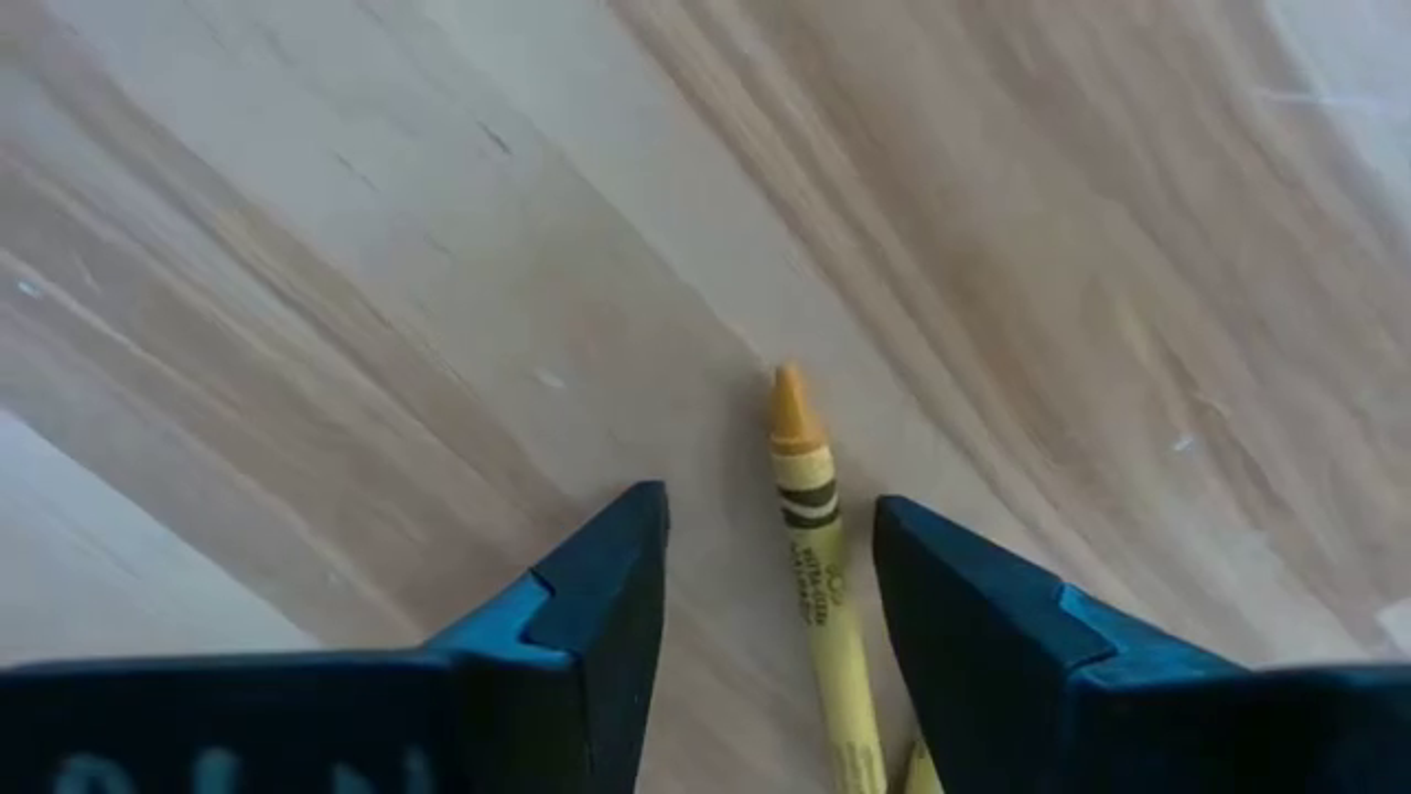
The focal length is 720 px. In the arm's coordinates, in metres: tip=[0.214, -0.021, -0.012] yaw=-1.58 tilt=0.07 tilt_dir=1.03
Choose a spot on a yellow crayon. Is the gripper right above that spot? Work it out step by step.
Yellow crayon: at (810, 561)
Where the gripper would land: (789, 519)
Gap right in the image ≈ 0.003 m
Gap up in the image ≈ -0.006 m
Image right, in the arm's axes = (cos(yaw), sin(yaw)) = (cos(-1.58), sin(-1.58)) = (-0.009, -1.000)
Image up, in the arm's axes = (-sin(yaw), cos(yaw)) = (1.000, -0.009)
Move = gap right · image right + gap up · image up = 0.003 · (-0.009, -1.000) + (-0.006) · (1.000, -0.009) = (-0.006, -0.003) m
Goal = tip + move = (0.214, -0.021) + (-0.006, -0.003) = (0.208, -0.024) m
Length of the move = √((-0.006)² + (-0.003)²) = 0.007 m
Lined up (within 0.02 m)? 0.007 < 0.02, so yes
